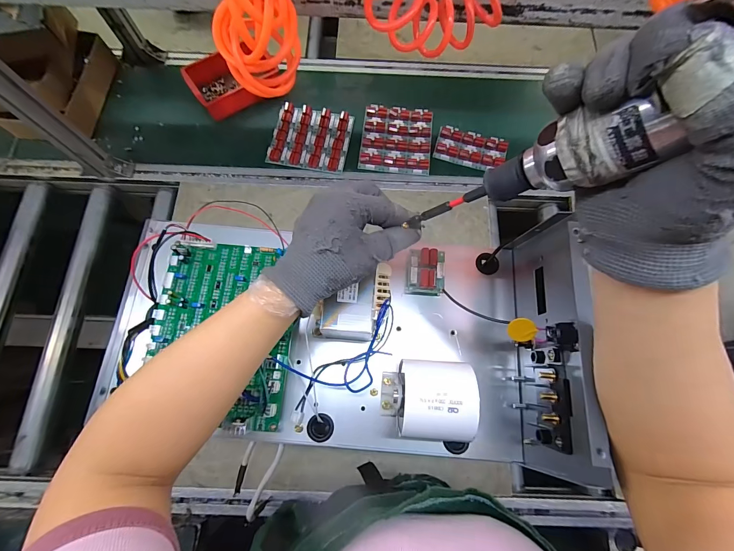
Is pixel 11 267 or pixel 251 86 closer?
pixel 251 86

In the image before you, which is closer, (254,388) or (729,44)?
(729,44)

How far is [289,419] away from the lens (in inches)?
14.71

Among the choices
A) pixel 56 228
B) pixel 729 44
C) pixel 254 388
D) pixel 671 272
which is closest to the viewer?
pixel 729 44

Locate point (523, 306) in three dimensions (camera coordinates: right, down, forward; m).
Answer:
(0.199, 0.040, 0.416)

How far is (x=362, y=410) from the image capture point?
38.4 centimetres

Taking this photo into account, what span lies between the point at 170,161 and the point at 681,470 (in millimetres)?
952

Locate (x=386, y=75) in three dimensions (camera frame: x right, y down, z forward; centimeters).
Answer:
(5.1, -52.0, 85.0)

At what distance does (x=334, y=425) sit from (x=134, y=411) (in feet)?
0.704

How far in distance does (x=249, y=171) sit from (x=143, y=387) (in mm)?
637

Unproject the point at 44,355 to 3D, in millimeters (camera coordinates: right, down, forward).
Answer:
(-632, 158, 641)

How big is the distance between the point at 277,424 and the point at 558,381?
29.4cm

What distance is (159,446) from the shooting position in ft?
0.734

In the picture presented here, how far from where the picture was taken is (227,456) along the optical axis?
580mm

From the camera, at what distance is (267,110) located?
81.5 centimetres

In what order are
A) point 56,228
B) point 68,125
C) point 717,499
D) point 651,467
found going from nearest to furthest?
point 717,499 < point 651,467 < point 68,125 < point 56,228

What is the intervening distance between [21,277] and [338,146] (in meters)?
0.767

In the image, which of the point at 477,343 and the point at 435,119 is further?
the point at 435,119

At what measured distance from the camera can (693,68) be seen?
110mm

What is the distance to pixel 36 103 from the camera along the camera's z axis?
58.7 centimetres

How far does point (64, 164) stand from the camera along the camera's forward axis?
2.614 ft

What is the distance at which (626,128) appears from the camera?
0.463ft

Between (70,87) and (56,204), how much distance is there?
0.911 feet
